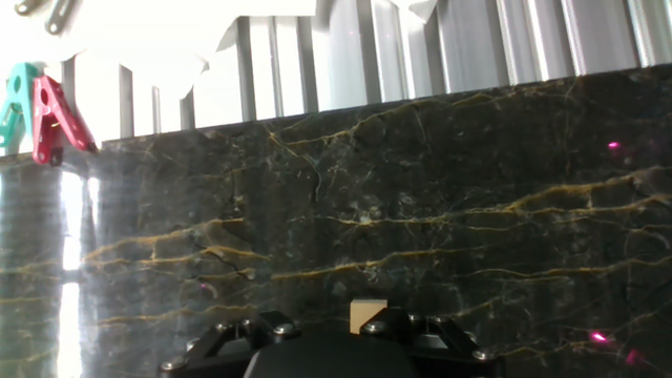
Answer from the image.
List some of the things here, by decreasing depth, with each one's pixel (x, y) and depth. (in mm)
- green plastic clip: [17, 107]; 305 mm
- red plastic clip: [53, 114]; 298 mm

